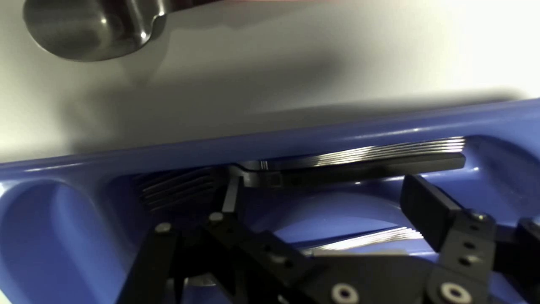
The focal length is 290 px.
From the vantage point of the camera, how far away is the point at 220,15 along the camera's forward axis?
0.503 feet

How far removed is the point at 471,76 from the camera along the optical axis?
0.16 metres

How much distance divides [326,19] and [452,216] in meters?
0.11

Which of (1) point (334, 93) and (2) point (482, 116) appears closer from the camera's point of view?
(2) point (482, 116)

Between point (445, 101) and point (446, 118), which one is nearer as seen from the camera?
point (446, 118)

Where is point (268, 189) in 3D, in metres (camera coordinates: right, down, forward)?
(0.002, 0.026, 0.199)

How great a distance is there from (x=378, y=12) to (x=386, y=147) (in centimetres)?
7.4

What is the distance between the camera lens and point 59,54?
0.15 metres

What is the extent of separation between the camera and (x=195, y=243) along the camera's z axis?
0.11 metres

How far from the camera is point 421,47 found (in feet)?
0.52

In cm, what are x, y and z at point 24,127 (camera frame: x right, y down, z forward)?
(-15.6, -1.6, 18.7)

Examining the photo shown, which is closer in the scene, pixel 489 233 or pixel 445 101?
pixel 489 233

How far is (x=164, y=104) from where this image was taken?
0.581 ft

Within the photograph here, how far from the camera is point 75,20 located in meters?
0.14

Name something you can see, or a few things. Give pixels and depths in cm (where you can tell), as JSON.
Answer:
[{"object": "ridged silver handle", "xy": [405, 148]}, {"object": "black handle", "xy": [379, 167], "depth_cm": 17.7}]

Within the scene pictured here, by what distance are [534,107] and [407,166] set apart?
0.07 metres

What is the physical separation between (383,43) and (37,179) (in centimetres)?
19.5

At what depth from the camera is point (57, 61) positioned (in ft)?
0.55
